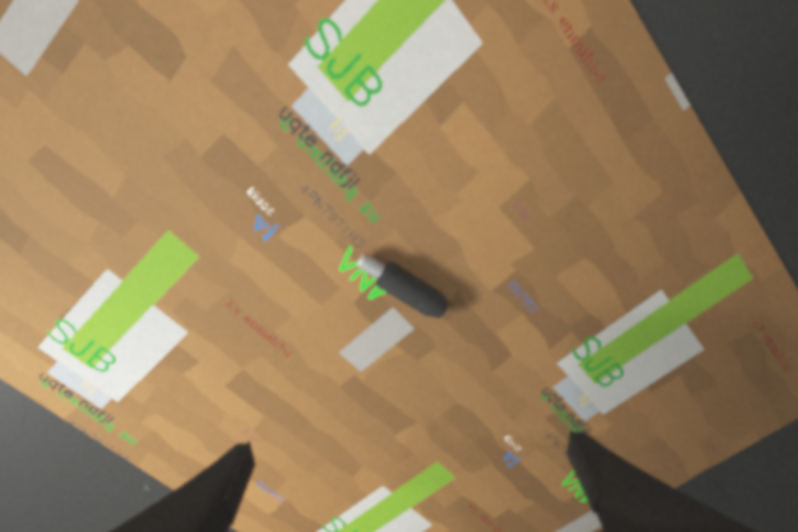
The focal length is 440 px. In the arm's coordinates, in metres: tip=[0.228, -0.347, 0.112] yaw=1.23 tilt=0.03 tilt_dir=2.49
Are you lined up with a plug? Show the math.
Plug: at (405, 287)
Spot straight below the gripper: (402, 290)
Offset right in the image ≈ 0.002 m
Offset up in the image ≈ 0.002 m
Image right, in the arm's axes = (cos(yaw), sin(yaw)) = (cos(1.23), sin(1.23)) = (0.334, 0.942)
Image up, in the arm's axes = (-sin(yaw), cos(yaw)) = (-0.942, 0.334)
Move = offset right × image right + offset up × image up = 0.002 × (0.334, 0.942) + 0.002 × (-0.942, 0.334) = (-0.001, 0.003) m
Goal = tip + move = (0.228, -0.347) + (-0.001, 0.003) = (0.227, -0.344) m
Distance to move = √((-0.001)² + 0.003²) = 0.003 m
Lined up (within 0.02 m)? 0.003 < 0.02, so yes
